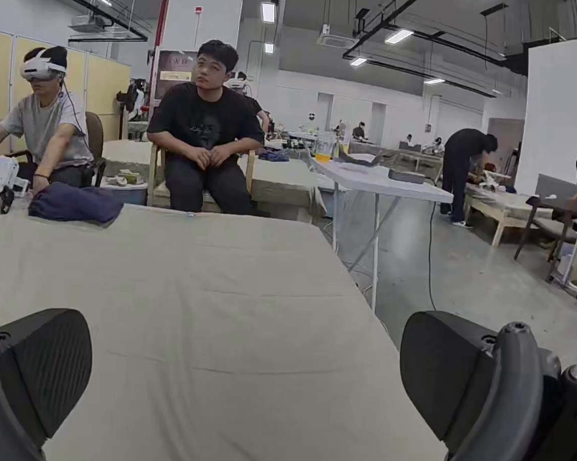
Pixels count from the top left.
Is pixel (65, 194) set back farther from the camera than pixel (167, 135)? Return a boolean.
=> false
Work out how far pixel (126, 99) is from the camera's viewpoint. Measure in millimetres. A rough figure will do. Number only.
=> 2744
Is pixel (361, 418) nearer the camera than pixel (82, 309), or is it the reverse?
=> pixel (361, 418)
